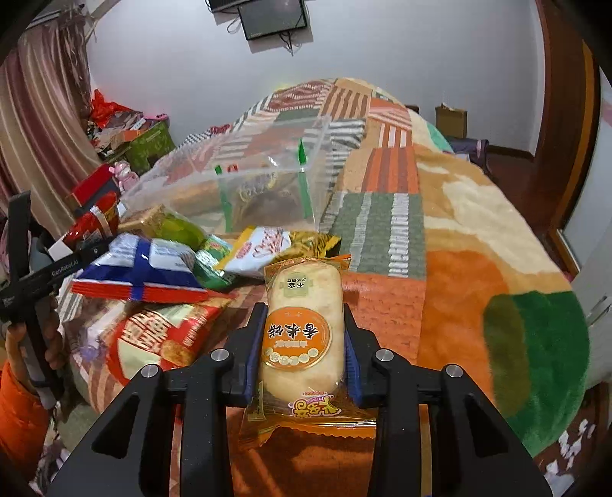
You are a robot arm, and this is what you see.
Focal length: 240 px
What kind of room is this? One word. Bedroom
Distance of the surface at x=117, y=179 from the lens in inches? 38.4
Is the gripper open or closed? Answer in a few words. Closed around a packet
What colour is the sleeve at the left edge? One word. Orange
